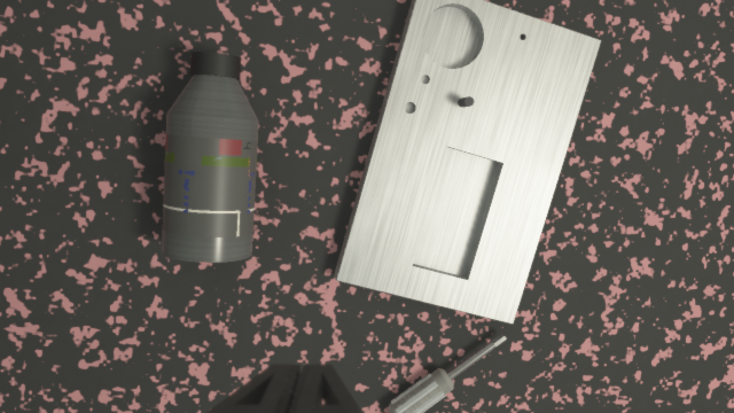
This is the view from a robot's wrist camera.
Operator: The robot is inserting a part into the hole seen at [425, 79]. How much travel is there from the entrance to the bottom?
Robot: 0.005 metres.
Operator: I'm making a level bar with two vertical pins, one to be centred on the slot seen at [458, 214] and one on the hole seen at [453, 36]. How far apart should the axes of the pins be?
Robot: 0.119 metres.
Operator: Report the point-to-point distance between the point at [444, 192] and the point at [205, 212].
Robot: 0.164 metres.
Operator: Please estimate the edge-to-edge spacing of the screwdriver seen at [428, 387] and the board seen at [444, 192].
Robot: 0.010 metres.
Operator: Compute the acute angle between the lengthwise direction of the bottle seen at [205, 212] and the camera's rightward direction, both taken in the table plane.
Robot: 86°.
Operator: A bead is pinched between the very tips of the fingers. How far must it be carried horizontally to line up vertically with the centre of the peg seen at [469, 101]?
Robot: 0.138 metres.
